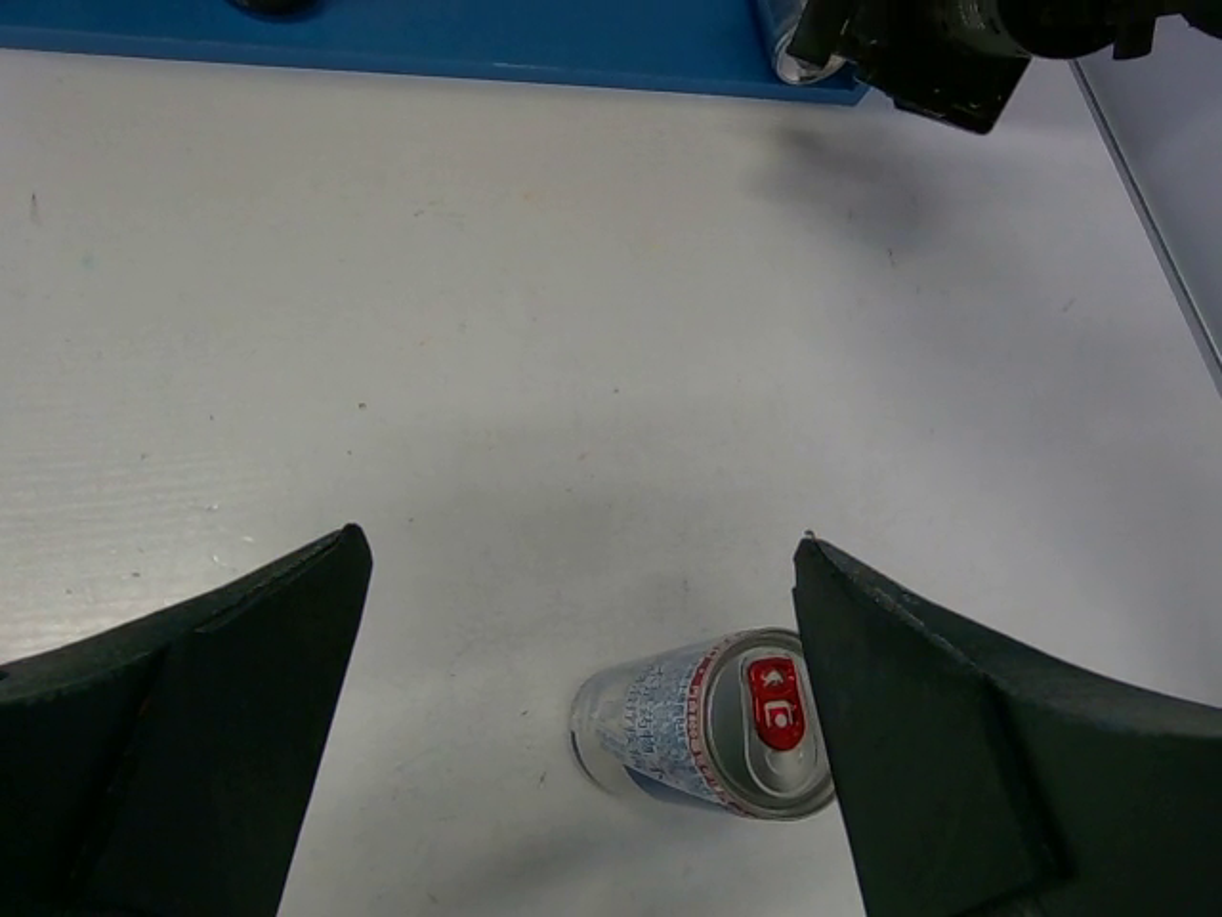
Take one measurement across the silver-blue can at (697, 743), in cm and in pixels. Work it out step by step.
Real size: about 4.8 cm
Opposite edges: (675, 649), (714, 809)
Apparent size = sqrt((714 - 675)^2 + (809 - 649)^2) = 165 px
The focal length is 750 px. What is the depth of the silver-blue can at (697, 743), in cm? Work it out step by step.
Distance from the camera = focal length * real size / apparent size = 750 * 4.8 / 165 = 21.8 cm
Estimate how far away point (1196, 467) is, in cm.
50.7
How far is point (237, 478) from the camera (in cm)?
31.0
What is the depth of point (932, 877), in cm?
8.6
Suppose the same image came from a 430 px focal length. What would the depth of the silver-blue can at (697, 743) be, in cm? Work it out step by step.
Distance from the camera = focal length * real size / apparent size = 430 * 4.8 / 165 = 12.5 cm
